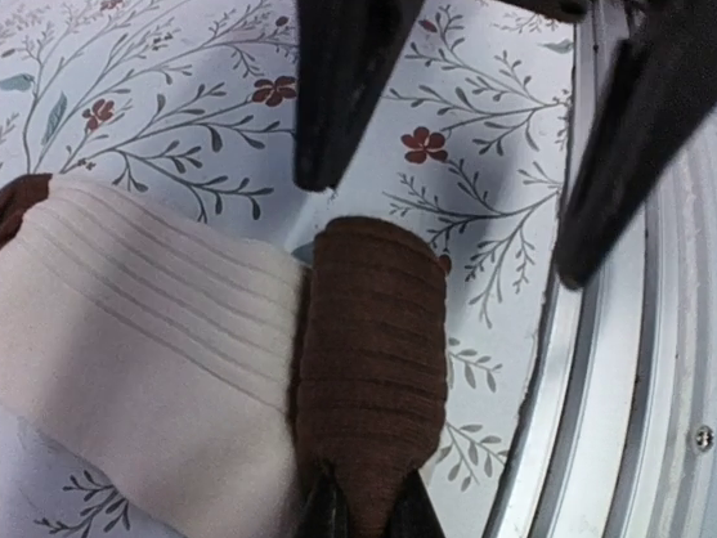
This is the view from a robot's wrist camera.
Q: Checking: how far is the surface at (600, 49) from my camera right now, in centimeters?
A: 20.7
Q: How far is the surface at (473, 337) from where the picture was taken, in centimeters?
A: 13.1
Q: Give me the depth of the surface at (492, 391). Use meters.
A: 0.125
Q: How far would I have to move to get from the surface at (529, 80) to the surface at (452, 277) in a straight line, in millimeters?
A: 114
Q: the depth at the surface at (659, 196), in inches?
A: 6.5
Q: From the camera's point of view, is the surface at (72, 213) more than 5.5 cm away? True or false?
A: true
